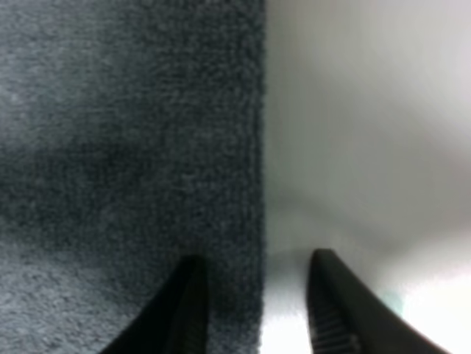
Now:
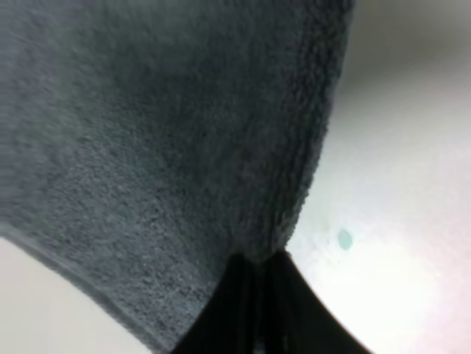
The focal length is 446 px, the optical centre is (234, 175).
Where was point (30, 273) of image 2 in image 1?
out of view
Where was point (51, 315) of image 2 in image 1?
out of view
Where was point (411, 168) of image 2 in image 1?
out of view
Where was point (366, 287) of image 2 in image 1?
out of view
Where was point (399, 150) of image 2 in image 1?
out of view
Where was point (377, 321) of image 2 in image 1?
out of view
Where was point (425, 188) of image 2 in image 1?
out of view
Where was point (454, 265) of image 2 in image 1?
out of view
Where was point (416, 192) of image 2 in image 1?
out of view
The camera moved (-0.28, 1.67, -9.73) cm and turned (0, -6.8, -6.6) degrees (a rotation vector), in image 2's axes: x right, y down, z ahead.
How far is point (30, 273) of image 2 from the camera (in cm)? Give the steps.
In image 1: out of view, so can't triangulate
Depth by eye ≈ 23.3 cm
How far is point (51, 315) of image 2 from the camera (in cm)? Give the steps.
In image 1: out of view, so can't triangulate
Depth by eye ≈ 23.6 cm
